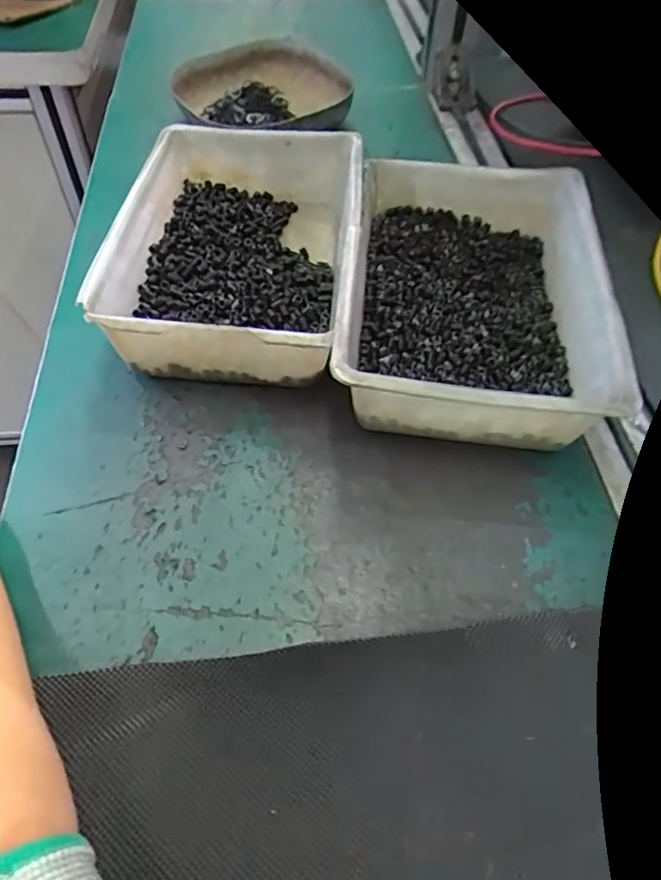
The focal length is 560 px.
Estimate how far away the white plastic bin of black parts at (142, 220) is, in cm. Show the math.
Edges: (90, 263), (350, 263)
Actual size ≈ 16.0 cm
Size in pixels = 350 − 90 = 260 px
Depth = focal length × actual size ÷ size in pixels = 560 × 16.0 ÷ 260 = 34.5 cm
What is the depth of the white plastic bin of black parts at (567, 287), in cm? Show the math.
Edges: (329, 365), (634, 365)
Actual size ≈ 17.4 cm
Size in pixels = 634 − 329 = 305 px
Depth = focal length × actual size ÷ size in pixels = 560 × 17.4 ÷ 305 = 31.9 cm
